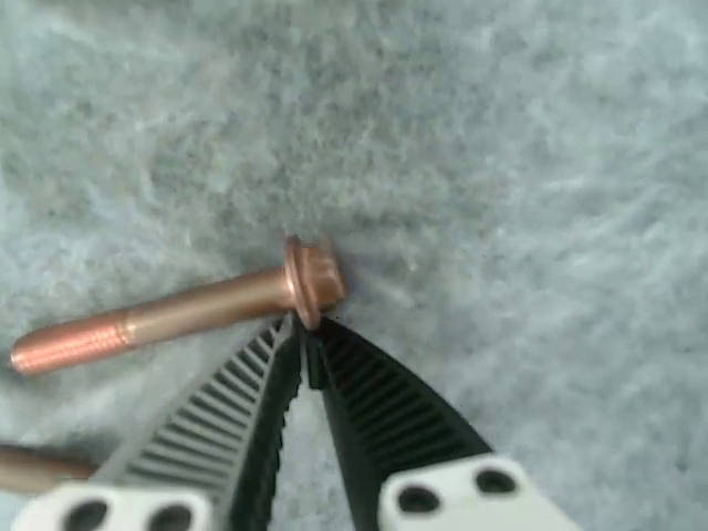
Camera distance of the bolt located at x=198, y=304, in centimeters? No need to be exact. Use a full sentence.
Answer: From the lens, the bolt located at x=198, y=304 is about 12 centimeters away.
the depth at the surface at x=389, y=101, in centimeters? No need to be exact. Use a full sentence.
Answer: In this image, the depth of the surface at x=389, y=101 is roughly 11 centimeters.
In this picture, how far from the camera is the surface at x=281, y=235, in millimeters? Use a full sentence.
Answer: Relative to the camera, the surface at x=281, y=235 sits at a depth of 117 millimeters.
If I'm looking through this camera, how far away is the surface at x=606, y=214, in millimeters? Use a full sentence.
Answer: The z-distance from the camera to the surface at x=606, y=214 is 121 millimeters.
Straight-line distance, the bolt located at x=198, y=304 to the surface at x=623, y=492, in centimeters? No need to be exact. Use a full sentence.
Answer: The estimated distance from the surface at x=623, y=492 to the bolt located at x=198, y=304 is 13 centimeters.
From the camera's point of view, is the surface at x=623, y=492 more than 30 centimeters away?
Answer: no
